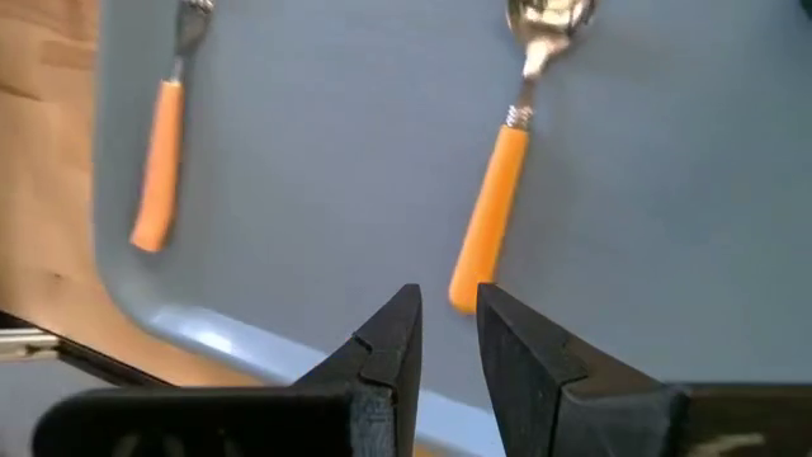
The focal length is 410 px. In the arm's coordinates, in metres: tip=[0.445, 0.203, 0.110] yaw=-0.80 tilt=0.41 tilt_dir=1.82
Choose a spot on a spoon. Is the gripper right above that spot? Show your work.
Spoon: pixel (508, 191)
Where the gripper would land: (512, 233)
Gap right in the image ~ -0.002 m
Gap up in the image ~ 0.023 m
Image right, in the arm's axes = (cos(yaw), sin(yaw)) = (cos(-0.80), sin(-0.80)) = (0.697, -0.717)
Image up, in the arm's axes = (-sin(yaw), cos(yaw)) = (0.717, 0.697)
Move = gap right * image right + gap up * image up = -0.002 * (0.697, -0.717) + 0.023 * (0.717, 0.697) = (0.015, 0.017) m
Goal = tip + move = (0.445, 0.203) + (0.015, 0.017) = (0.460, 0.220) m
Length of the move = sqrt(0.015**2 + 0.017**2) = 0.023 m
Lined up (within 0.02 m)? 0.023 >= 0.02, so no
